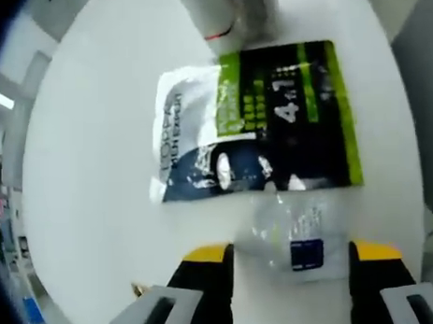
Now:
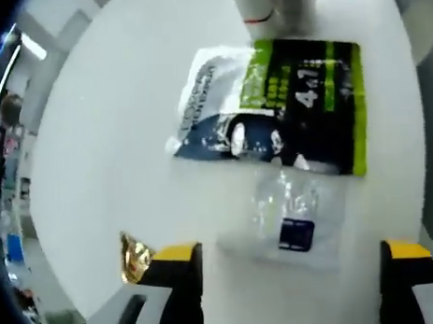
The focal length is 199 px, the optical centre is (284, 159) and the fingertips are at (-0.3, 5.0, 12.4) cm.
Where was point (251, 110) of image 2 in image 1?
[230, 137]
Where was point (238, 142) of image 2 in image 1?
[225, 174]
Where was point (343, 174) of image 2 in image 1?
[341, 185]
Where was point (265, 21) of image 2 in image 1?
[227, 33]
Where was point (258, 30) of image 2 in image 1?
[221, 44]
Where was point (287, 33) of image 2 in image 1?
[253, 41]
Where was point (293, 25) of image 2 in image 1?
[258, 32]
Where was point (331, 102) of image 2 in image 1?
[314, 111]
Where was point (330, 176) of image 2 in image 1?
[328, 191]
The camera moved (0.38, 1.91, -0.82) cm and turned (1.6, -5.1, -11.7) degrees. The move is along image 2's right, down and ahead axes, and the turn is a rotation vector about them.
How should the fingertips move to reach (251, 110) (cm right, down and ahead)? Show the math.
Match in image 1: (230, 137)
Lens distortion: small
Corrected for the turn = (230, 137) rotated by (-1.6, 5.1, 11.7) degrees = (254, 134)
Shift in y = 134 - 110 = 24 px
Pixels from centre = 134 - 159 = -25 px
Depth = (focal length * move down - pixels from centre * move ahead) / shift = (199 * 1.91 - (-25) * (-0.82)) / 24 = (380.09 - 20.5) / 24 = 359.59 / 24 = 15.0 cm
Right of the camera ~ -2.6 cm
Down from the camera ~ -3.8 cm
Offset = (right, down, depth) - fingertips = (-2.6, -3.8, 15.0) - (-0.3, 5.0, 12.4) = (-2.3, -8.8, 2.6) cm
Between the fingers? no
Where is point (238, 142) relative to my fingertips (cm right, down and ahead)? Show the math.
Match in image 1: (225, 174)
Lens distortion: small
Corrected for the turn = (225, 174) rotated by (-1.6, 5.1, 11.7) degrees = (241, 169)
Shift in y = 169 - 142 = 27 px
Pixels from centre = 169 - 159 = 10 px
Depth = (focal length * move down - pixels from centre * move ahead) / shift = (199 * 1.91 - 10 * (-0.82)) / 27 = (380.09 - (-8.2)) / 27 = 388.29 / 27 = 14.4 cm
Right of the camera = (x - centre x) * depth / focal length = (238 - 284) * 14.4 / 199 = -3.3 cm
Down from the camera = (y - centre y) * depth / focal length = (142 - 159) * 14.4 / 199 = -1.2 cm
Offset = (right, down, depth) - fingertips = (-3.3, -1.2, 14.4) - (-0.3, 5.0, 12.4) = (-3.0, -6.2, 2.0) cm
Between the fingers? no
